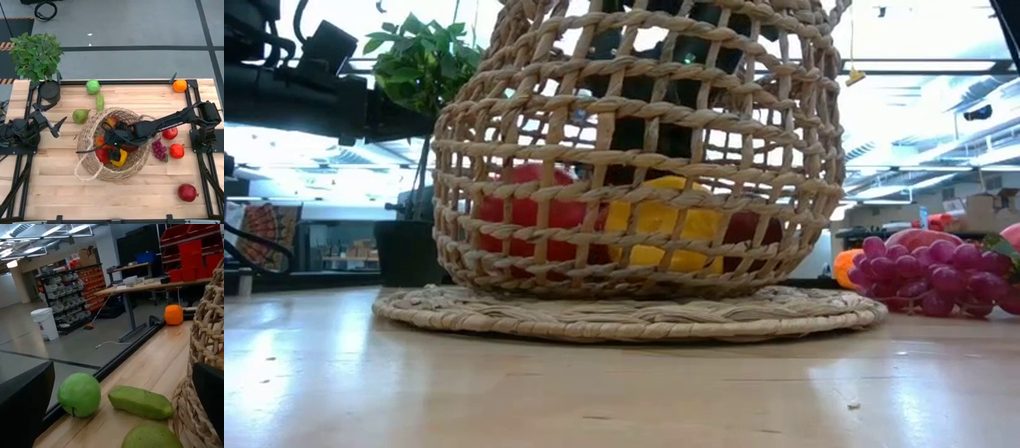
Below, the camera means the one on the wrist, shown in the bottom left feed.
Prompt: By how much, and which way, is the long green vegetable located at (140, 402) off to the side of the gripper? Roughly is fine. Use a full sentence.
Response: The arm's lateral step to align the jaws with the long green vegetable located at (140, 402) is 40 mm to the right.

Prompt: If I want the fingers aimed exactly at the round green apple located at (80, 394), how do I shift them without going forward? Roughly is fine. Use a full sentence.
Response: For the TCP to aim directly at the round green apple located at (80, 394), the required in-plane correction is 64 mm to the left and 160 mm down.

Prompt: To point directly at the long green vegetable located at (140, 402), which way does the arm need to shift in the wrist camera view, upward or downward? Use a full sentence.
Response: Pointing the TCP at the long green vegetable located at (140, 402) means moving it in the image down.

